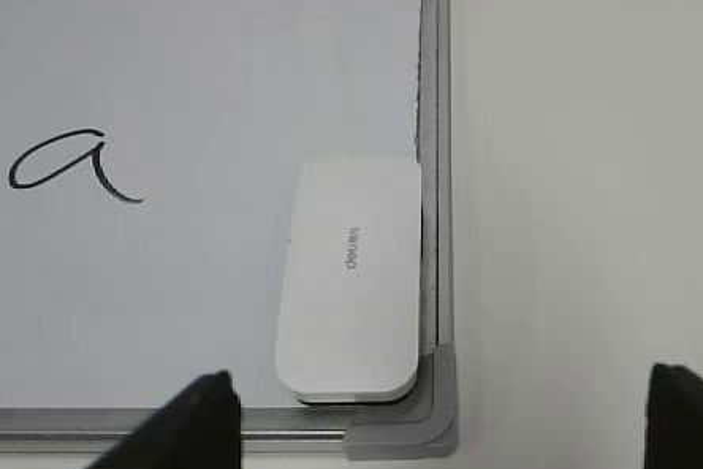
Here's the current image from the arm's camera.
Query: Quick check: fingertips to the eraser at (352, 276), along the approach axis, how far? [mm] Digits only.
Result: 214
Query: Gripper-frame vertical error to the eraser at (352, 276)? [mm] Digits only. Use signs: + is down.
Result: 77
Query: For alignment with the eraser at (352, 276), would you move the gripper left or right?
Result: left
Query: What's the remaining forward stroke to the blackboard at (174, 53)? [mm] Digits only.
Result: 379
